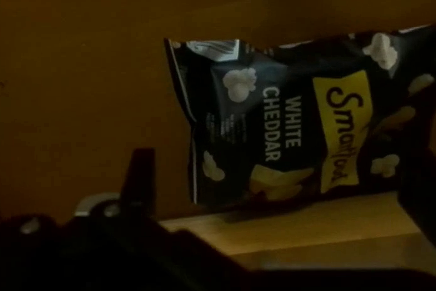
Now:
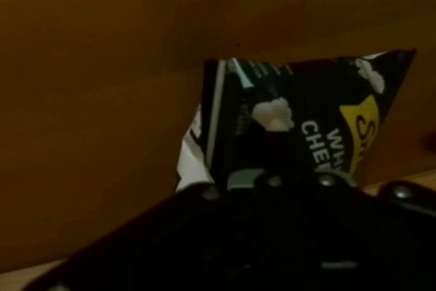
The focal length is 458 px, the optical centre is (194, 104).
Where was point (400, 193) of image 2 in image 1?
on the gripper
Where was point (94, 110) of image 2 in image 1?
[153, 44]
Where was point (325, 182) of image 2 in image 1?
on the gripper
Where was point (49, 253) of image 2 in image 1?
hidden
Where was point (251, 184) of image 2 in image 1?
on the gripper
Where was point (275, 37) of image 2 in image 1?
out of view
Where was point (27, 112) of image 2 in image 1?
[76, 45]
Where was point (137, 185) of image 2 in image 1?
hidden
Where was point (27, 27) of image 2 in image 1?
out of view
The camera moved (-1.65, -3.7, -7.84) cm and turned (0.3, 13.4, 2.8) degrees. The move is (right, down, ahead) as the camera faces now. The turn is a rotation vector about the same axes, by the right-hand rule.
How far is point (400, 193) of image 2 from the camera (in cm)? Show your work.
In image 1: it moves with the camera, so can't triangulate
Depth by eye ≈ 11.9 cm
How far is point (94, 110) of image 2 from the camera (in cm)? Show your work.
In image 1: (153, 44)
Lens distortion: small
Without the rotation = (153, 44) rotated by (-0.3, -13.4, -2.8) degrees = (38, 48)
Parallax in y = 48 - 110 = -62 px
Pixels from centre = 48 - 104 = -56 px
Depth = (focal length * move down - pixels from centre * move ahead) / parallax = (458 * (-3.7) - (-56) * (-7.84)) / (-62) = (-1694.6 - 439.04) / (-62) = -2133.64 / (-62) = 34.4 cm
